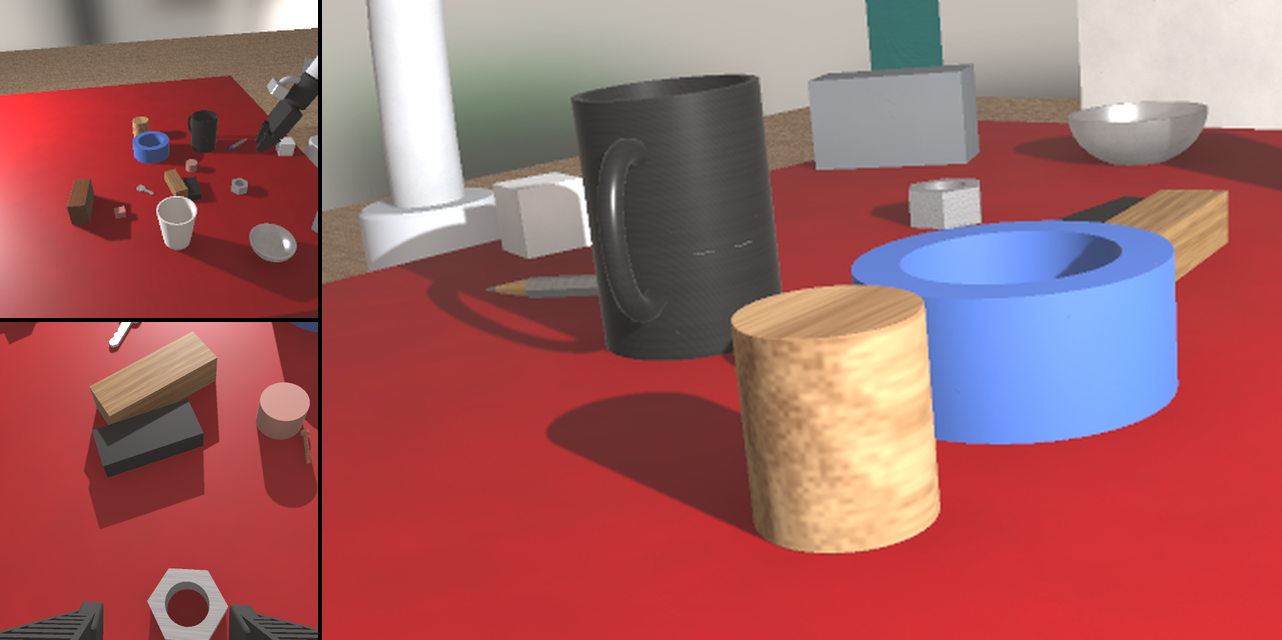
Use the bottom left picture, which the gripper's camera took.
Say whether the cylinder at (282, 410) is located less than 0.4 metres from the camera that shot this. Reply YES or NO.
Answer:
YES
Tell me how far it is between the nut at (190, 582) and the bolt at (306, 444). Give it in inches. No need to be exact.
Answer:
Close to 5 inches.
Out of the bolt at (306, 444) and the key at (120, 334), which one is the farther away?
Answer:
The key, by depth.
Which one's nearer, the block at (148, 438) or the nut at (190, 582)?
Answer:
The nut is closest.
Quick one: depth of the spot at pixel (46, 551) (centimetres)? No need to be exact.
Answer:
The depth is 27 centimetres.
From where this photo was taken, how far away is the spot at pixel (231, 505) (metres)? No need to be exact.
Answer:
0.28 metres.
